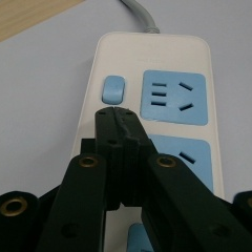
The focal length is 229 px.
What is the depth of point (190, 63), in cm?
13.6
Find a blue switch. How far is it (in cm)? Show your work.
Pixel: (114, 88)
Endpoints: (103, 90), (123, 90)
Apparent size = 123 - 103 = 20 px
Actual size: about 1.1 cm
Depth = focal length * actual size / apparent size = 229 * 1.1 / 20 = 12.6 cm
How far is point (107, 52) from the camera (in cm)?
14.5
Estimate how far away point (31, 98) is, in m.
0.17
